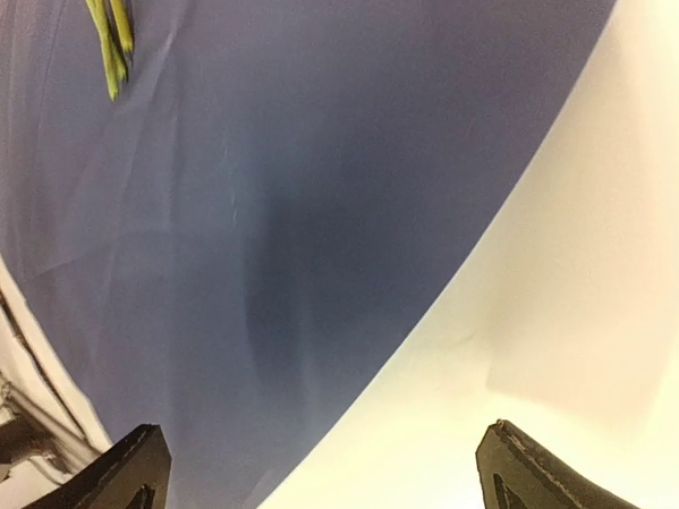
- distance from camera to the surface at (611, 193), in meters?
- 0.083 m
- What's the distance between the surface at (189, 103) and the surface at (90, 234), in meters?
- 0.113 m
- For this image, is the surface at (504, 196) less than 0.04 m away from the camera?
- no
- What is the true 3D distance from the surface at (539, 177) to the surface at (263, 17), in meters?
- 0.099 m
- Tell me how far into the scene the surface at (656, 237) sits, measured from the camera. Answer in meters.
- 0.079 m
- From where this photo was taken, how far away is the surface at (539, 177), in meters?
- 0.091 m
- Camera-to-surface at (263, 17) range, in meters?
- 0.112 m
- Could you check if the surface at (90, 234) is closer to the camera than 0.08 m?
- no
